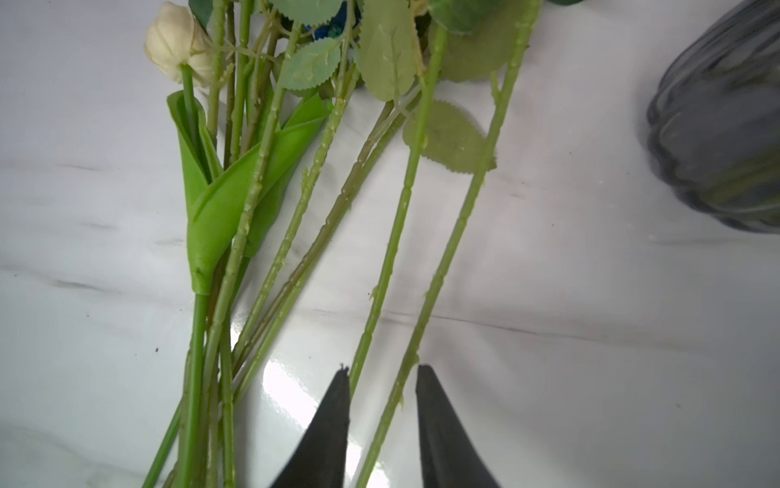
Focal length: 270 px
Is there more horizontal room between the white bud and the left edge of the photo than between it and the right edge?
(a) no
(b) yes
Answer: a
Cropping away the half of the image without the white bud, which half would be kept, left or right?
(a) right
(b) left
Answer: b
